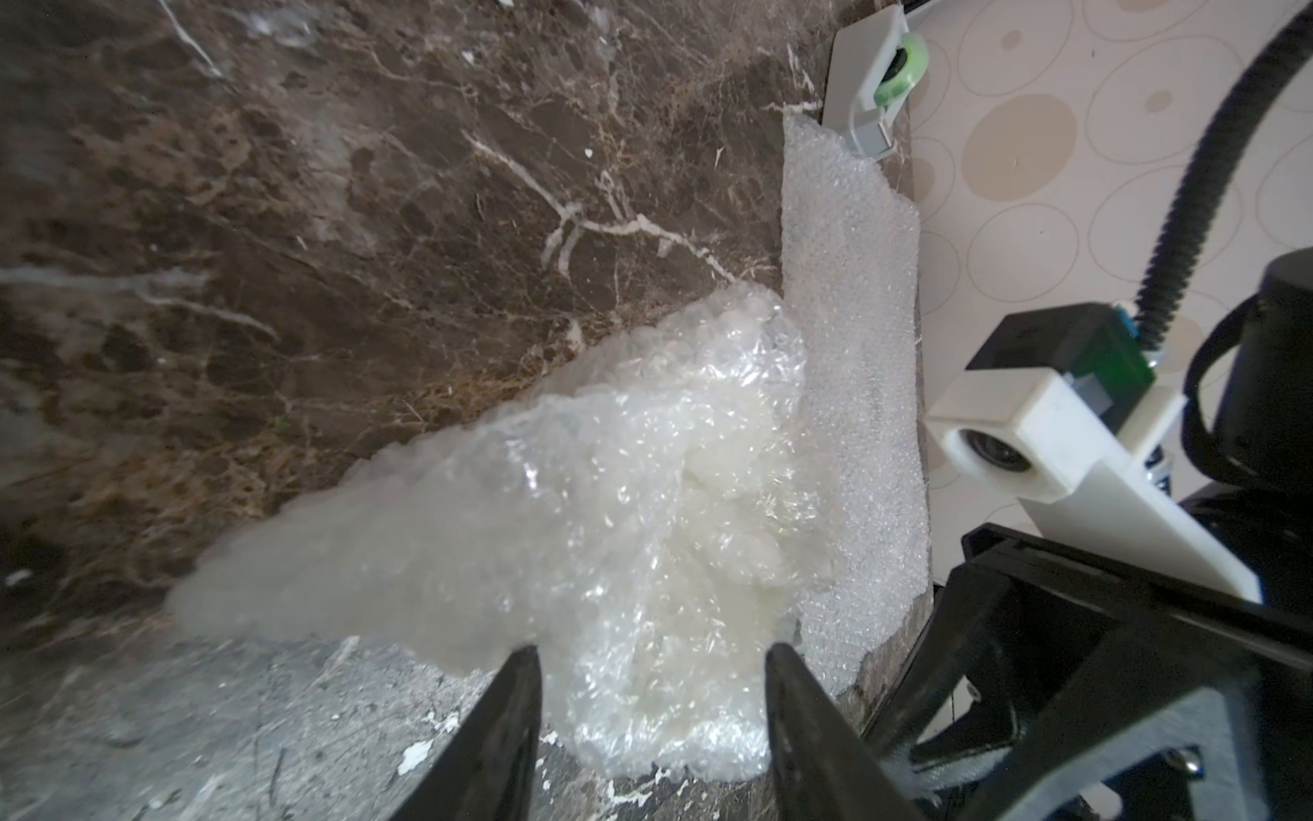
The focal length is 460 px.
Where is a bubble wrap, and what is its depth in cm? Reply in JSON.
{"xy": [850, 224], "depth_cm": 39.6}
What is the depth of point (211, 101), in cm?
11.6
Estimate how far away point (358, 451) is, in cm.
13.8
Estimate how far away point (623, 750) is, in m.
0.120
